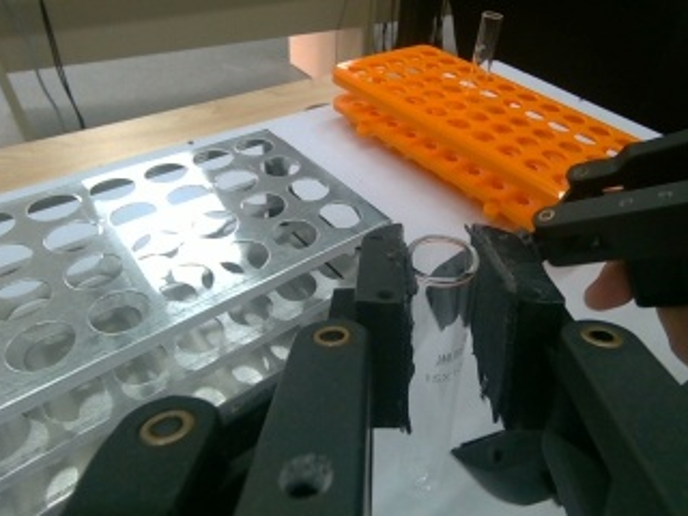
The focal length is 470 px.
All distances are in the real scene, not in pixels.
| line length the spot at column 248, row 259 to the spot at column 471, row 130 | 21.2 cm |
| the spot at column 140, row 276 ↔ the spot at column 684, row 177 distance | 18.7 cm |
| the spot at column 140, row 276 camera distance | 17.5 cm |
| measured distance the spot at column 560, row 56 to the spot at column 267, row 355 | 118.2 cm |
